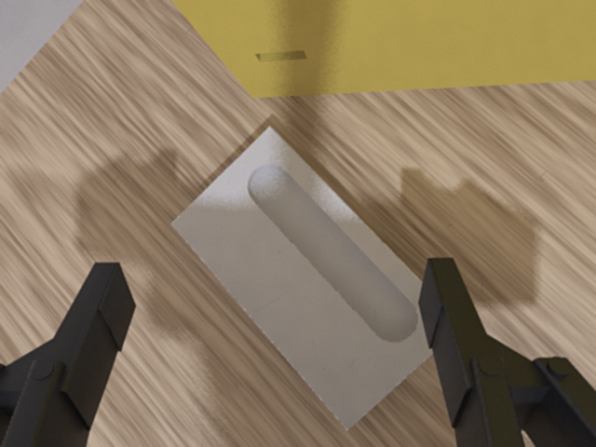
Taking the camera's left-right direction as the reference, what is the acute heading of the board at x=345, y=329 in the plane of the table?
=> 47 degrees
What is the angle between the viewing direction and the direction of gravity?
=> 13 degrees
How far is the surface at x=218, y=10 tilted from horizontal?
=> 90 degrees
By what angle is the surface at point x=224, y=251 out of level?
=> 0 degrees
